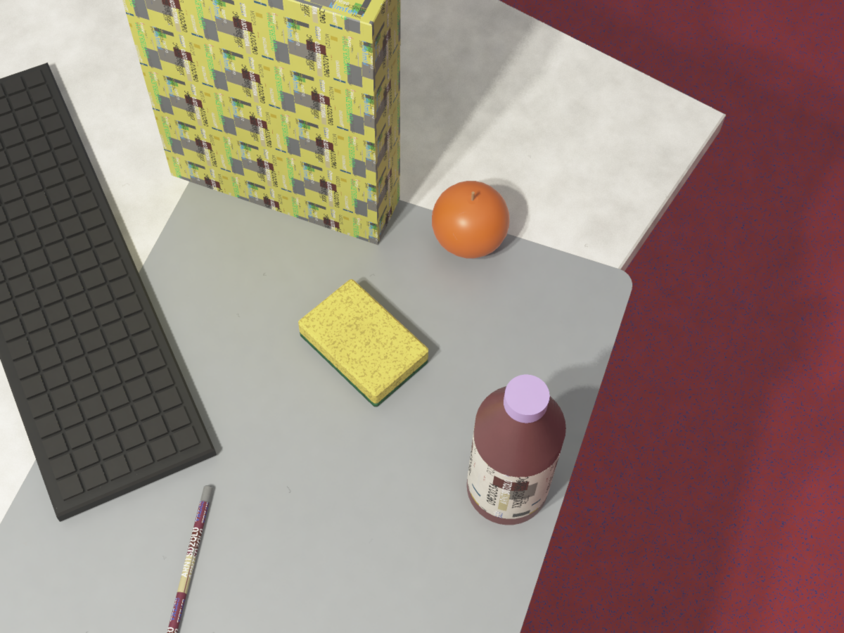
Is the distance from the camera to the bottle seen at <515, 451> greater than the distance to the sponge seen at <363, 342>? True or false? false
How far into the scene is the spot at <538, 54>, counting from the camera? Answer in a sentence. I'd say 1.192 m.
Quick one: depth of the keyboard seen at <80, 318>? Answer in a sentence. That's 1.026 m.
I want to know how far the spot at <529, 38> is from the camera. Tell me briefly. Somewhere near 1.202 m.
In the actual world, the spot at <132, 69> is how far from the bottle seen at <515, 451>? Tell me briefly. Estimated: 0.572 m.
